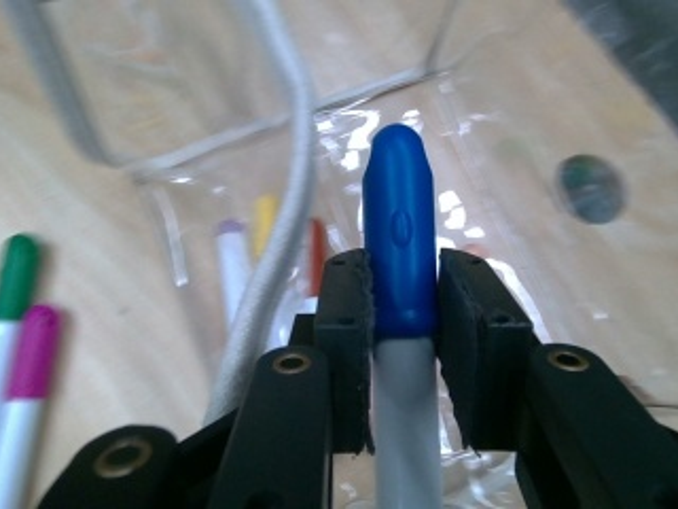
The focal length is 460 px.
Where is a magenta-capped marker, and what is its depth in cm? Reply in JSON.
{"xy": [39, 342], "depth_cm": 23.0}
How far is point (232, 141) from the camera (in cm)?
27.8
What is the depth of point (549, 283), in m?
0.28
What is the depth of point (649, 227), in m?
0.30
